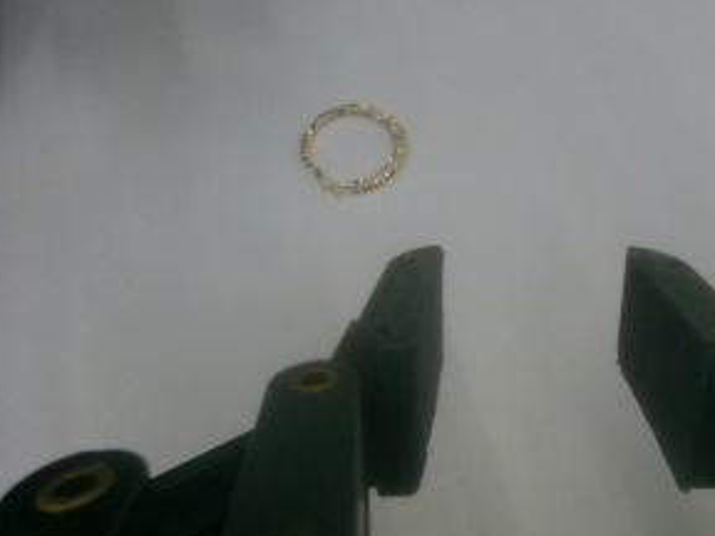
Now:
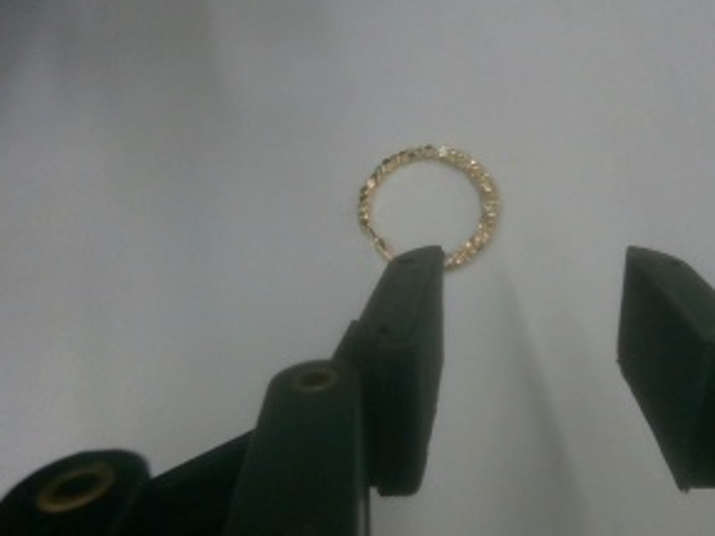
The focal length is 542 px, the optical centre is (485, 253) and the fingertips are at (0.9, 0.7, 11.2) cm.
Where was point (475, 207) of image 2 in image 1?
[388, 147]
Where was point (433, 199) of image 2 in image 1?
[358, 142]
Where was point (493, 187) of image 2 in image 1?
[401, 132]
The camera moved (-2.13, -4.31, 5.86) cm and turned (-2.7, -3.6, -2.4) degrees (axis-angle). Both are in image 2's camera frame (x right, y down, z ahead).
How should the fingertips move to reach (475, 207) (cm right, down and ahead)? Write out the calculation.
Same point in image 1: (388, 147)
Lens distortion: small
With the camera's turn undone = (388, 147) rotated by (2.7, 3.6, 2.4) degrees = (427, 118)
Shift in y = 118 - 207 = -89 px
Pixels from centre = 118 - 253 = -135 px
Depth = (focal length * move down - pixels from centre * move ahead) / shift = (542 * (-4.31) - (-135) * 5.86) / (-89) = (-2336.02 - (-791.1)) / (-89) = -1544.92 / (-89) = 17.4 cm
Right of the camera = (x - centre x) * depth / focal length = (475 - 485) * 17.4 / 542 = -0.3 cm
Down from the camera = (y - centre y) * depth / focal length = (207 - 253) * 17.4 / 542 = -1.5 cm
From the fingertips = (right, down, depth) - fingertips = (-0.3, -1.5, 17.4) - (0.9, 0.7, 11.2) = (-1.2, -2.2, 6.2) cm
Between the fingers? no
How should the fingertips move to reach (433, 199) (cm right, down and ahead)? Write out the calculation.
Same point in image 1: (358, 142)
Lens distortion: small
With the camera's turn undone = (358, 142) rotated by (2.7, 3.6, 2.4) degrees = (398, 112)
Shift in y = 112 - 199 = -87 px
Pixels from centre = 112 - 253 = -141 px
Depth = (focal length * move down - pixels from centre * move ahead) / shift = (542 * (-4.31) - (-141) * 5.86) / (-87) = (-2336.02 - (-826.26)) / (-87) = -1509.76 / (-87) = 17.4 cm
Right of the camera = (x - centre x) * depth / focal length = (433 - 485) * 17.4 / 542 = -1.7 cm
Down from the camera = (y - centre y) * depth / focal length = (199 - 253) * 17.4 / 542 = -1.7 cm
From the fingertips = (right, down, depth) - fingertips = (-1.7, -1.7, 17.4) - (0.9, 0.7, 11.2) = (-2.6, -2.4, 6.2) cm
Between the fingers? no
